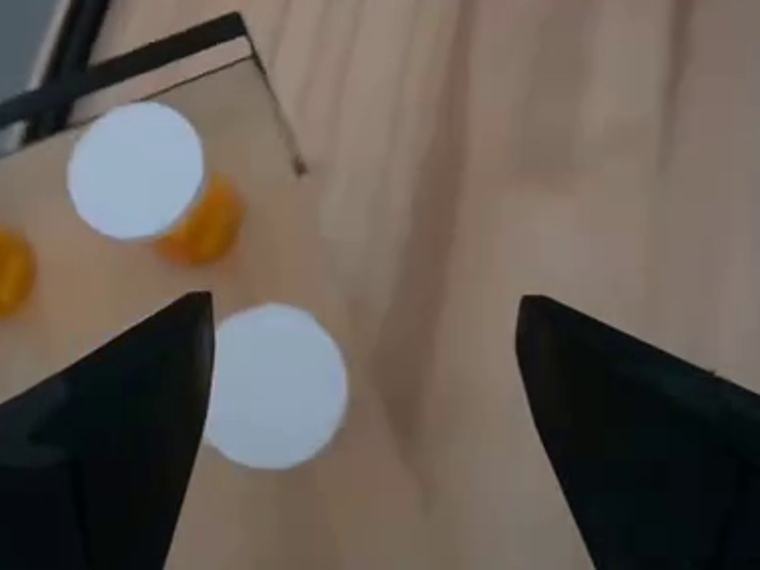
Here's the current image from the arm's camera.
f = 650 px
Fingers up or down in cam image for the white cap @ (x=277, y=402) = Down.
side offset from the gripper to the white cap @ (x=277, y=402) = Left: 22 mm.
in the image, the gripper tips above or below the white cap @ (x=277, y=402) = Above.
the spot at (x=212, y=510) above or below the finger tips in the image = Below.
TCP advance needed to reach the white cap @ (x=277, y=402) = 53 mm.
